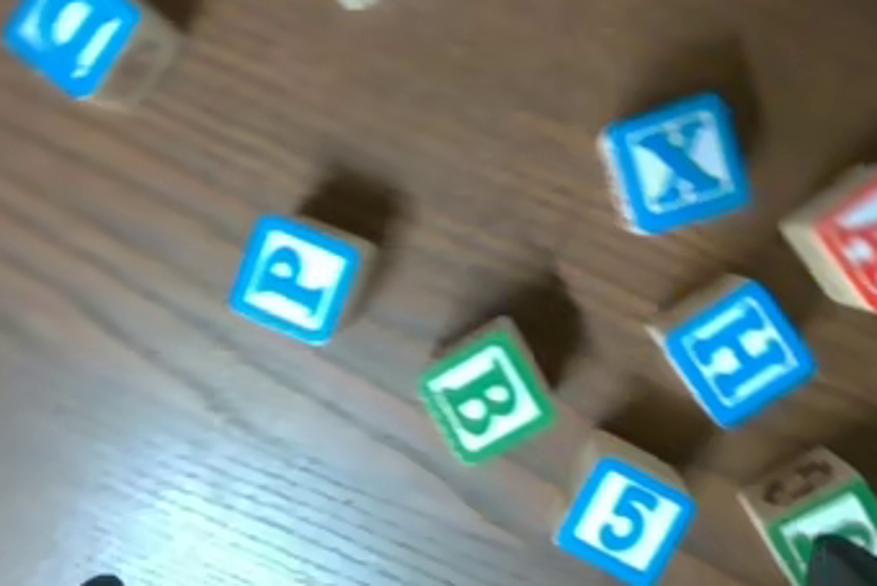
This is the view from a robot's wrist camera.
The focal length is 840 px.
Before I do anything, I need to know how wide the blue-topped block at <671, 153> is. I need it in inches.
Looks like 1.4 inches.
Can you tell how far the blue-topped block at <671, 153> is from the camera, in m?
Close to 0.220 meters.
